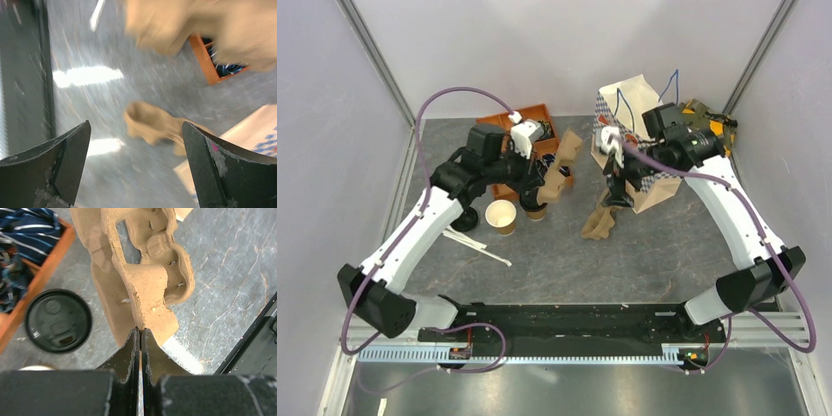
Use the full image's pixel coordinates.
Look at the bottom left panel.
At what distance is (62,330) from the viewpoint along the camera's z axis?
0.278 metres

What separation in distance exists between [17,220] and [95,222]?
21.1cm

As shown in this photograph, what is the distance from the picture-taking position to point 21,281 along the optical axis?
1.024 feet

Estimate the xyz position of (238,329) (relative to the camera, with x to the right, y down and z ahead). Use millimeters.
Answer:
(223, 38, 462)

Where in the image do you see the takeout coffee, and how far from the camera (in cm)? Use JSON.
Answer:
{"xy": [58, 321], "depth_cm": 27.5}

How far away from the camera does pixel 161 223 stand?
38.9cm

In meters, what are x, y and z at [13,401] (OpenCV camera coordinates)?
(-0.019, 0.013, 0.032)

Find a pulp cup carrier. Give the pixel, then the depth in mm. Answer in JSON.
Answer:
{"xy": [148, 281], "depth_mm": 155}

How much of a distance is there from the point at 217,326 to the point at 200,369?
10.0cm

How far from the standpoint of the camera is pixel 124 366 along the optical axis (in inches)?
3.29

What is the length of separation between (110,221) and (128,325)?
8.0 centimetres

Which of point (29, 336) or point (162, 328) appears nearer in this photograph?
point (162, 328)

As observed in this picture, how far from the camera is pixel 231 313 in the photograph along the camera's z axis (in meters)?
0.460

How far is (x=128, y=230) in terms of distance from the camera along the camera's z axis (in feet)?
1.336

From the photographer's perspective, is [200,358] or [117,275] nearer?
[117,275]

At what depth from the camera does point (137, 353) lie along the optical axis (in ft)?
0.327

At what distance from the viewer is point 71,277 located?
1.259 ft

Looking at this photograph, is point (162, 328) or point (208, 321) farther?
point (208, 321)

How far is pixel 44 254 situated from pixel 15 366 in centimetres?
19.1
